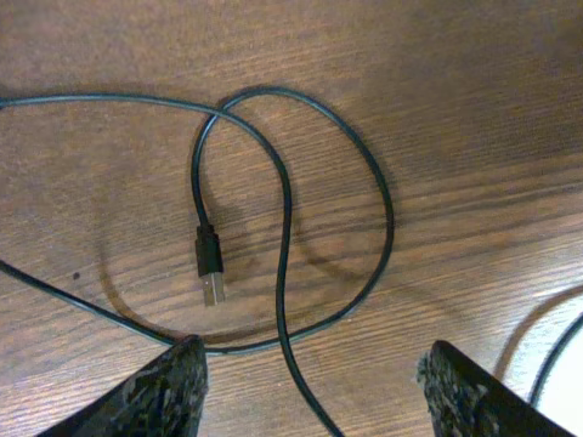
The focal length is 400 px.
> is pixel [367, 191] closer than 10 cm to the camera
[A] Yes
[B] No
B
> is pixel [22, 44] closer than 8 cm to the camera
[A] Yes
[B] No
B
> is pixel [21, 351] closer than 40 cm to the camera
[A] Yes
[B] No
A
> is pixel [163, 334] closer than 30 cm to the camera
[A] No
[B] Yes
B
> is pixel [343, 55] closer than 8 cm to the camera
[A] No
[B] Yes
A
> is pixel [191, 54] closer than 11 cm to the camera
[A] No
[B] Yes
A
